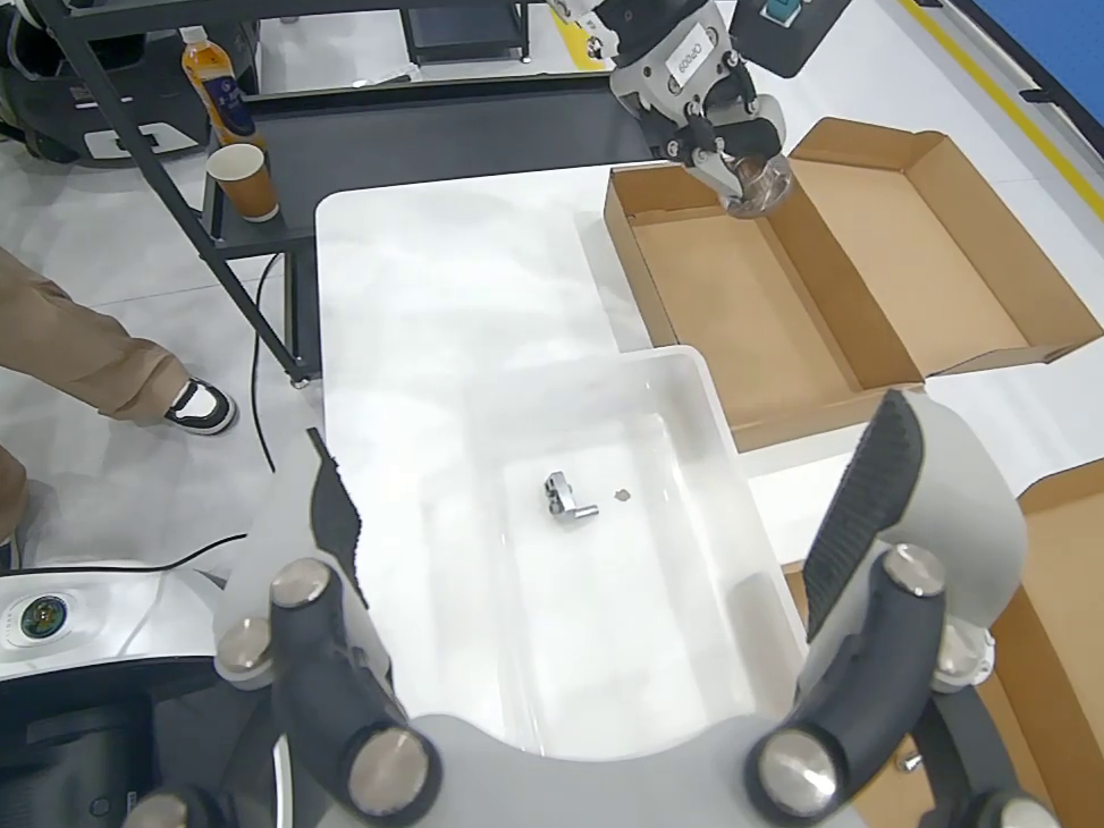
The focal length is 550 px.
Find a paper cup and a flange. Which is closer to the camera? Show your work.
Paper cup: at (245, 183), depth ≈ 70.8 cm
Flange: at (759, 183), depth ≈ 39.4 cm
Comparison: 39.4 < 70.8
Closer: flange
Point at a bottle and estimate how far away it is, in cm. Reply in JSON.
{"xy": [215, 79], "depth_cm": 71.8}
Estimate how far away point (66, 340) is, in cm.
78.0
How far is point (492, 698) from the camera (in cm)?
38.4
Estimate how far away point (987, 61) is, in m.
1.892
